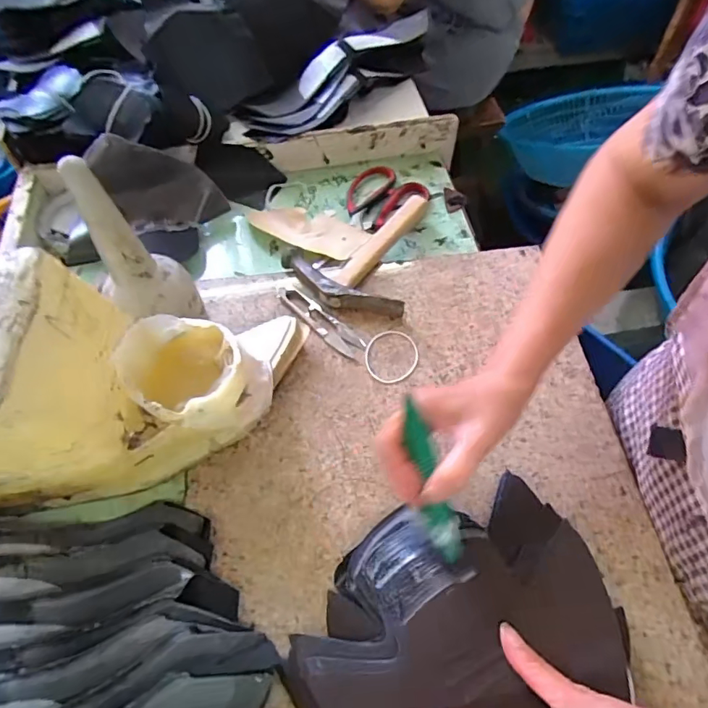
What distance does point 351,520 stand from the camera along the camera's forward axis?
1.345ft

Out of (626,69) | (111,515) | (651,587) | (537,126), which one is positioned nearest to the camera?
(651,587)

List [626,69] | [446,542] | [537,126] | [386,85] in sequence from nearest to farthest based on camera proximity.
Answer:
[446,542], [386,85], [537,126], [626,69]

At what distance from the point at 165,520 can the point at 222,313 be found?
0.210 metres

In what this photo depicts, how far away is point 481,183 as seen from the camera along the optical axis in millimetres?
1283

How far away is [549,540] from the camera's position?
1.194 feet

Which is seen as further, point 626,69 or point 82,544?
point 626,69

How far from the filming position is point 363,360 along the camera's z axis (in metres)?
0.483

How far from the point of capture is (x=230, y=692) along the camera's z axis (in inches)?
12.69

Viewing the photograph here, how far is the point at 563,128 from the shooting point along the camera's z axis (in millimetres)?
1500

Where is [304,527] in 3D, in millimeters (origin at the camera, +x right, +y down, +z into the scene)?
(-41, 145, 406)

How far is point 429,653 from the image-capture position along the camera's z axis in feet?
1.072

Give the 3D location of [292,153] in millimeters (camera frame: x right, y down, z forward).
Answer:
(-79, -259, 626)

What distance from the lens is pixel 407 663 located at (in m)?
0.325

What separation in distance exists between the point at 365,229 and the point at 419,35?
0.326 metres

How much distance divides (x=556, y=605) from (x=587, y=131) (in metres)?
1.562

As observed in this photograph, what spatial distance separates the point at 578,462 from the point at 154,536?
0.367m

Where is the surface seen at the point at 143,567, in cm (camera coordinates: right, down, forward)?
(-16.5, 16.7, 38.2)

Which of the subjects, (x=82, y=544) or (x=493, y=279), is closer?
(x=82, y=544)

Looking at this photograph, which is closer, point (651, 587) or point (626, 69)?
point (651, 587)

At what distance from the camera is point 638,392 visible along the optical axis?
17.45 inches

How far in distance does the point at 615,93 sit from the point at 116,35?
1508 millimetres

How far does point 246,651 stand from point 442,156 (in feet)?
2.015
